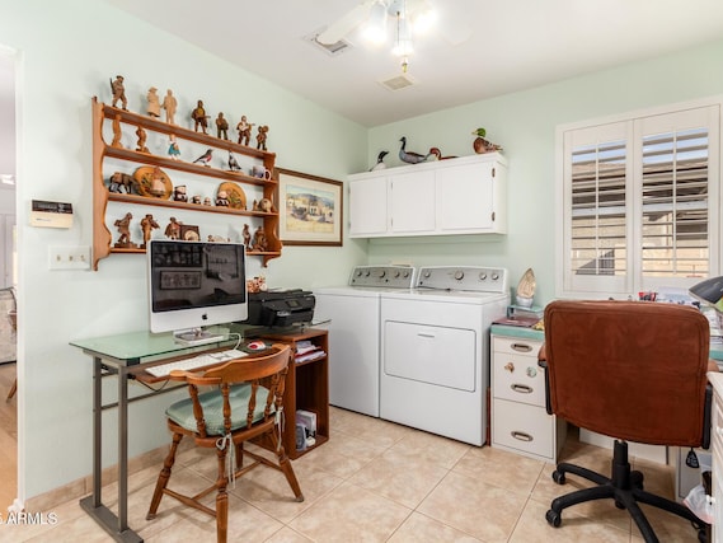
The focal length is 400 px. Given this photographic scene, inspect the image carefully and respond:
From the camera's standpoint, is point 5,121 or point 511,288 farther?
point 5,121

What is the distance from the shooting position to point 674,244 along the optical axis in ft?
7.91

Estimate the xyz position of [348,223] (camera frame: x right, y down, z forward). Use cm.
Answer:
(-11, -45, 369)

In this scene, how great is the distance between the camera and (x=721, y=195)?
227 cm

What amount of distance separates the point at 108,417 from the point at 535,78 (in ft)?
11.1

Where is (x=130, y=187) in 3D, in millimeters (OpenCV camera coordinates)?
(-1227, -446, 2151)

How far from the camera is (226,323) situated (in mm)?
2490

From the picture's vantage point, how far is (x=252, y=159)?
2.83 meters

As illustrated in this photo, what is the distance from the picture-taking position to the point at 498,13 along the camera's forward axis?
2.06 m

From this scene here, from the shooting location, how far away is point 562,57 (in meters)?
2.50

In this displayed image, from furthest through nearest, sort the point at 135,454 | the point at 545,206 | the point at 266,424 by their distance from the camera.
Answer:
the point at 545,206 → the point at 135,454 → the point at 266,424

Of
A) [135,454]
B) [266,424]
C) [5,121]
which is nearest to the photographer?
[266,424]

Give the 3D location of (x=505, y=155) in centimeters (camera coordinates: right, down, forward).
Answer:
(112, -90, 305)

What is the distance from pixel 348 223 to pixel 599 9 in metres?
2.33

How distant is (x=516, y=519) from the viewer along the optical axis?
5.87 ft

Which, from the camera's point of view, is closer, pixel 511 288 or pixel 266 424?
pixel 266 424

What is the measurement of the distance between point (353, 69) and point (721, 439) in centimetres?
270

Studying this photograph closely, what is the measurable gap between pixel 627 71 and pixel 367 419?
9.78 ft

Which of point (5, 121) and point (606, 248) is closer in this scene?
point (606, 248)

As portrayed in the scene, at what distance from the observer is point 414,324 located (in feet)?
8.85

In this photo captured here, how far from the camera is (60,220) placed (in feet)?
6.31

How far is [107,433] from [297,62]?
97.0 inches

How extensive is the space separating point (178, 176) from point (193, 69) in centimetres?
68
